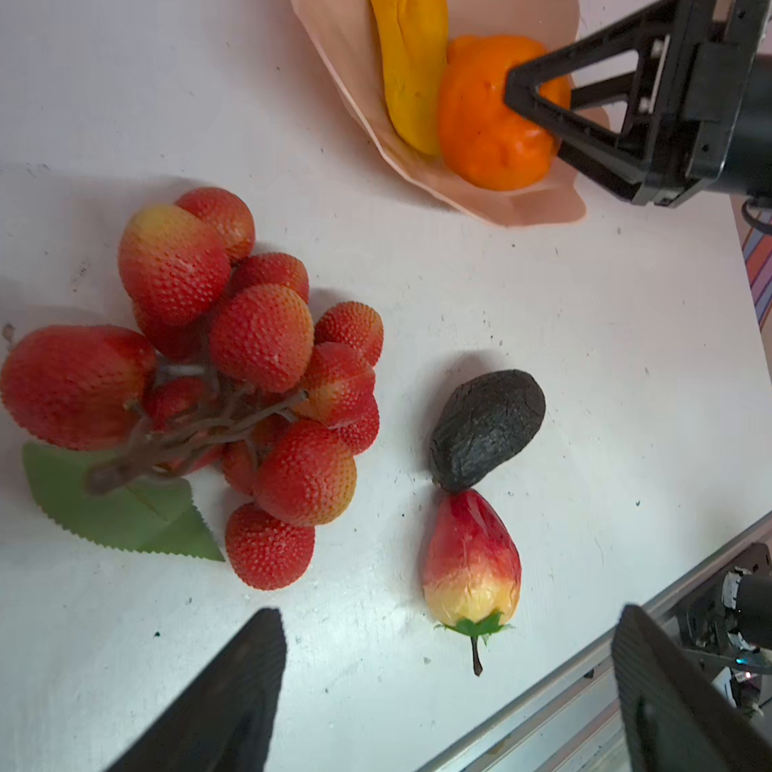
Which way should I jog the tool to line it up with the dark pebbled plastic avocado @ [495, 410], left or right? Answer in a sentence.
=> In the photo, the dark pebbled plastic avocado @ [495, 410] is found to the right of the gripper.
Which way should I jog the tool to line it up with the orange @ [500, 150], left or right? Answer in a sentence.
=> In the photo, the orange @ [500, 150] is found to the right of the gripper.
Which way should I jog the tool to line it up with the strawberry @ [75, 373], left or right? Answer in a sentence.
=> In the photo, the strawberry @ [75, 373] is found to the left of the gripper.
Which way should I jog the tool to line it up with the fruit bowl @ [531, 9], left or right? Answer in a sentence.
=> In the photo, the fruit bowl @ [531, 9] is found to the right of the gripper.
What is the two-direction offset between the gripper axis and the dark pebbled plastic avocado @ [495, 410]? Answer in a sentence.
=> To center the dark pebbled plastic avocado @ [495, 410] on the tool axis, the gripper moves 3.6 centimeters to the right and 5.0 centimeters down.
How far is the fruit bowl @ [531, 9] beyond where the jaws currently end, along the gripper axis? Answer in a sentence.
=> The fruit bowl @ [531, 9] lies ahead of the gripper tips, along the gripper axis, by 37.7 centimeters.
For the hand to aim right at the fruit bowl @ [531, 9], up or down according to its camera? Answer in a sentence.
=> In the camera picture, the vertical way to aim at the fruit bowl @ [531, 9] is up.
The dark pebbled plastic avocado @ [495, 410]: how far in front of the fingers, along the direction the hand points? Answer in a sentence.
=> To be level with the dark pebbled plastic avocado @ [495, 410], the gripper must still advance 17.4 centimeters.
